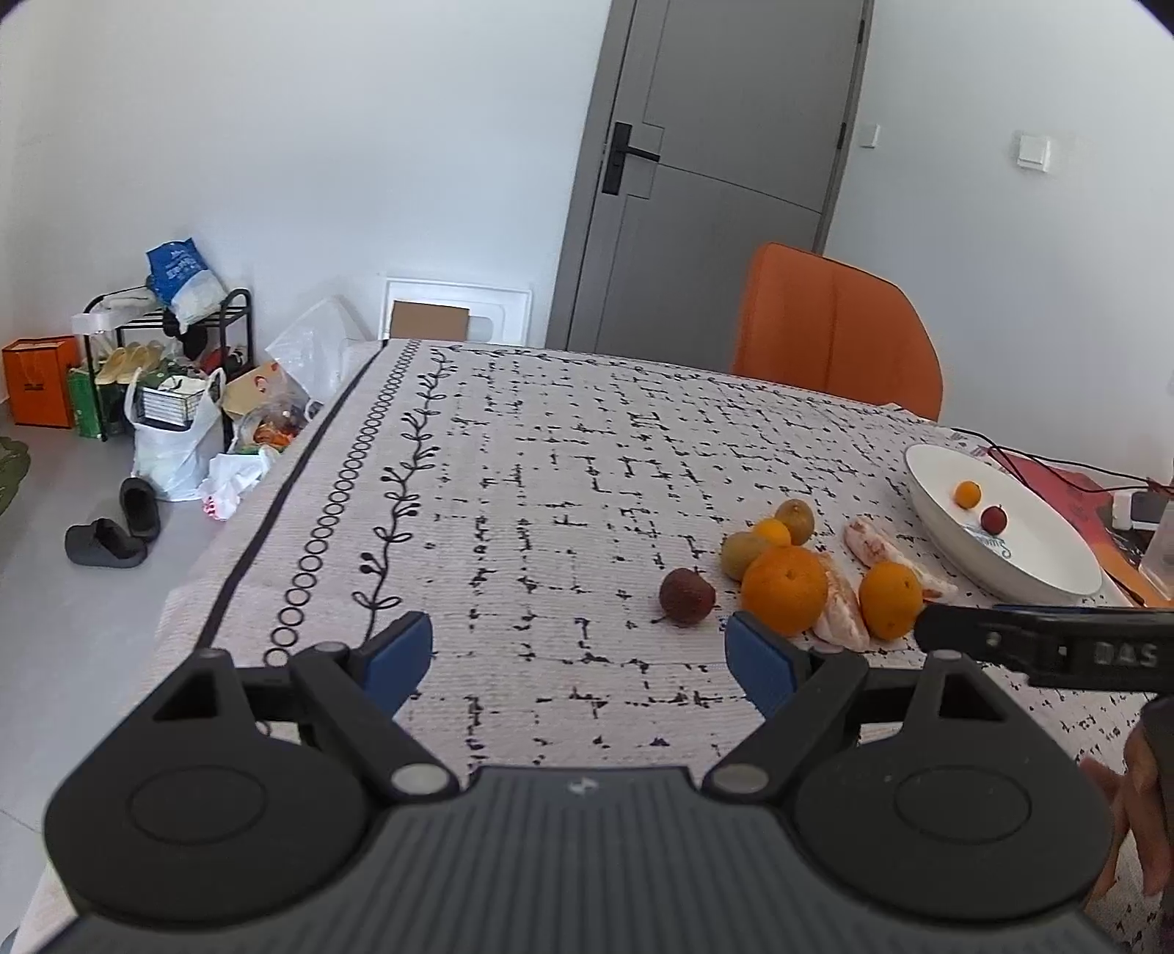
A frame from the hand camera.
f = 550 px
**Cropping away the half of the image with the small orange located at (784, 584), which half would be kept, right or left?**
left

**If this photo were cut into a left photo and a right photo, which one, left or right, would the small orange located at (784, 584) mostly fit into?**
right

